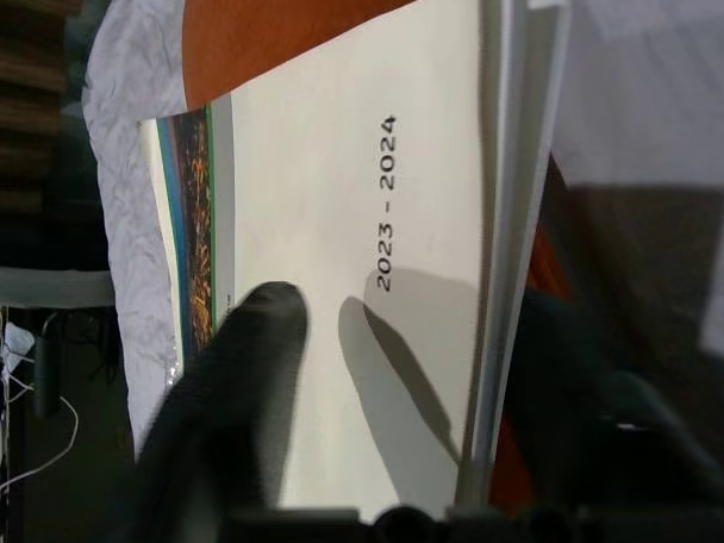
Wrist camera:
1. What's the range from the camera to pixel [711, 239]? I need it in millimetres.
145 millimetres
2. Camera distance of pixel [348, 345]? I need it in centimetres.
12.0 centimetres
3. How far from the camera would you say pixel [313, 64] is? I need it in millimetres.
122 millimetres
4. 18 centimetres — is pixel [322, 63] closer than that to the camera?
yes
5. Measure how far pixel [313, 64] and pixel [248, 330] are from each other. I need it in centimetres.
7.7 centimetres
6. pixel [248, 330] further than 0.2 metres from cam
no
